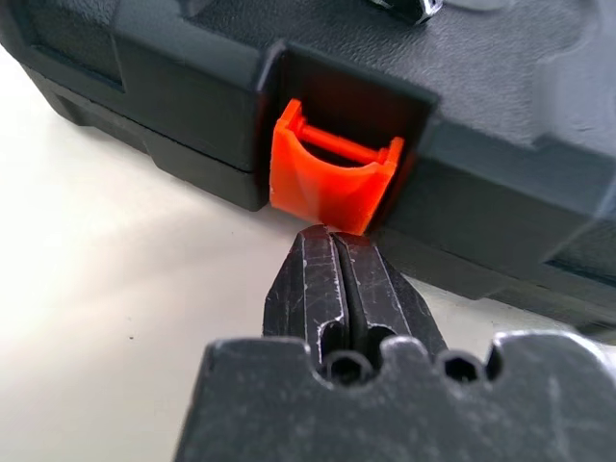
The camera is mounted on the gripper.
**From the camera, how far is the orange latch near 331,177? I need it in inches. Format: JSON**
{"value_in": 3.2}

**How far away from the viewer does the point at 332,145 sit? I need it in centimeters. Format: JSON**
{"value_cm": 8.5}

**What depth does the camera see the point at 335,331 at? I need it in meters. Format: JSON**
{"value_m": 0.060}

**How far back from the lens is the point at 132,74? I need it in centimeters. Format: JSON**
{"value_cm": 8.7}

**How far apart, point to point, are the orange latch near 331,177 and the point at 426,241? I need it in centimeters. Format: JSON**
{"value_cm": 3.2}

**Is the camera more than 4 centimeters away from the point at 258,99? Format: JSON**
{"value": true}

